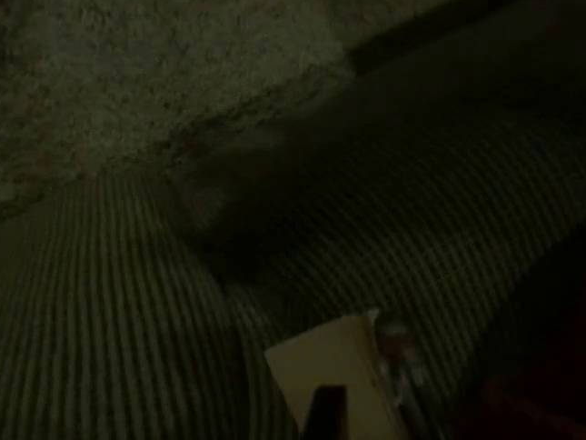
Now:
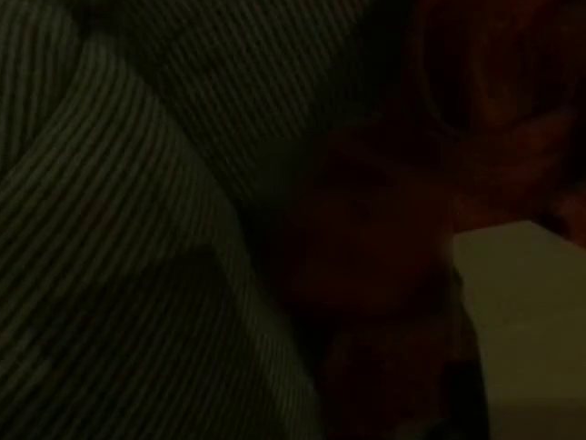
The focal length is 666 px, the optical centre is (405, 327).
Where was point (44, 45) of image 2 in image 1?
[215, 329]
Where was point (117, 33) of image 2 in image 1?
[268, 295]
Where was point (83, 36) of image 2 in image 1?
[227, 296]
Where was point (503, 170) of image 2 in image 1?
out of view
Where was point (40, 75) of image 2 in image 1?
[228, 373]
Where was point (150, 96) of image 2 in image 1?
hidden
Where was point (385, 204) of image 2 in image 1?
out of view
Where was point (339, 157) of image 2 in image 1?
[504, 412]
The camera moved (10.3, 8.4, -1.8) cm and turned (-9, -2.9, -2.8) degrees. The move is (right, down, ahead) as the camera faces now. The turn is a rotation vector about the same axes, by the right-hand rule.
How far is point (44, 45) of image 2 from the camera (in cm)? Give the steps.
In image 1: (215, 329)
Lens distortion: small
Corrected for the turn = (215, 329) rotated by (9, 2.9, 2.8) degrees = (251, 216)
Disparity in x = 251 - 44 = 207 px
Pixels from centre = 251 - 405 = -154 px
Depth = (focal length * move right - pixels from centre * move ahead) / disparity = (666 * 10.3 - (-154) * (-1.8)) / 207 = (6859.8 - 277.2) / 207 = 6582.6 / 207 = 31.8 cm
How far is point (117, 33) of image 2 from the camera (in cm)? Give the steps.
In image 1: (268, 295)
Lens distortion: small
Corrected for the turn = (268, 295) rotated by (9, 2.9, 2.8) degrees = (305, 183)
Disparity in x = 305 - 117 = 188 px
Pixels from centre = 305 - 405 = -100 px
Depth = (focal length * move right - pixels from centre * move ahead) / disparity = (666 * 10.3 - (-100) * (-1.8)) / 188 = (6859.8 - 180) / 188 = 6679.8 / 188 = 35.5 cm
